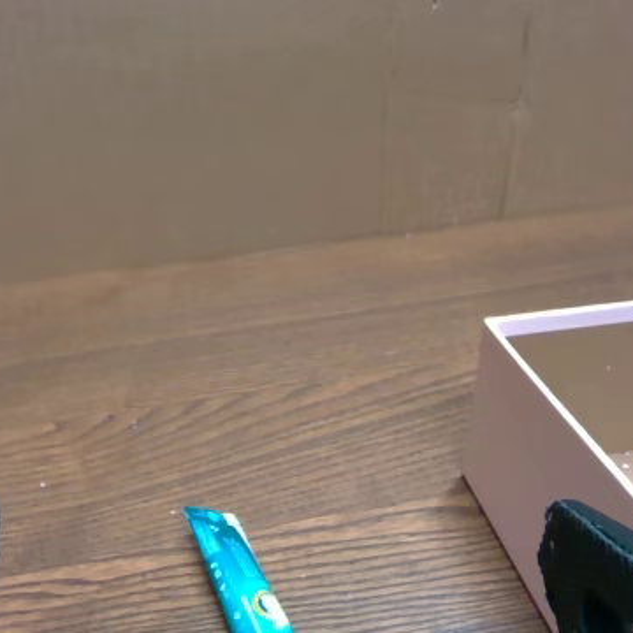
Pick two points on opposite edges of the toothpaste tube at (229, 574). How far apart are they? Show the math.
Actual size ~ 2.1 cm
Endpoints: (213, 583), (255, 561)
Size in pixels = sqrt((255 - 213)**2 + (583 - 561)**2) = 47 px
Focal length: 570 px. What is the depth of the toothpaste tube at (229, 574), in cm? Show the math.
Distance = focal length * actual size / size in pixels = 570 * 2.1 / 47 = 25.5 cm
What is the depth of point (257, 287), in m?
0.548
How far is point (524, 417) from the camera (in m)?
0.244
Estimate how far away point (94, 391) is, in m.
0.420
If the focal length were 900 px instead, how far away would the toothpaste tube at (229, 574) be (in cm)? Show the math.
Distance = focal length * actual size / size in pixels = 900 * 2.1 / 47 = 40.2 cm
